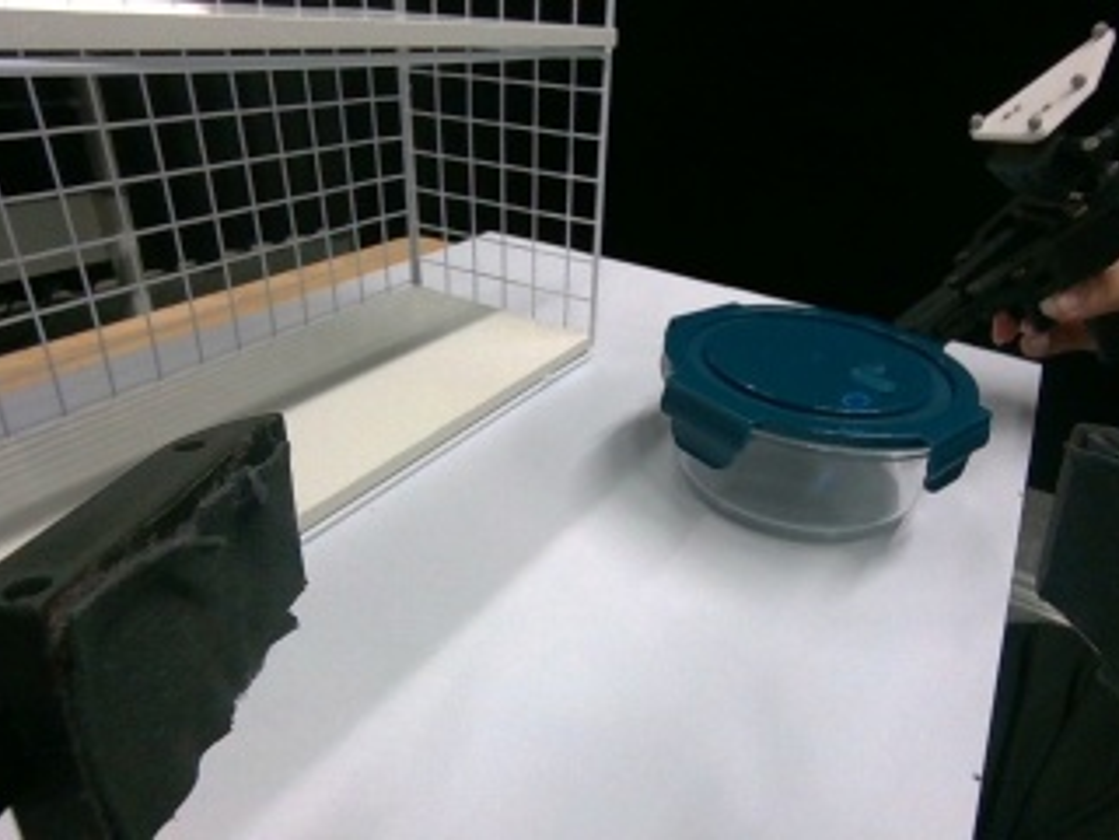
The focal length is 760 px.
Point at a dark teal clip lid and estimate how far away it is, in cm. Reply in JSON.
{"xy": [820, 376], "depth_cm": 35.4}
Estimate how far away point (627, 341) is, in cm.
54.1
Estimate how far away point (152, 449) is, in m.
0.35
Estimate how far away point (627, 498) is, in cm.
37.1
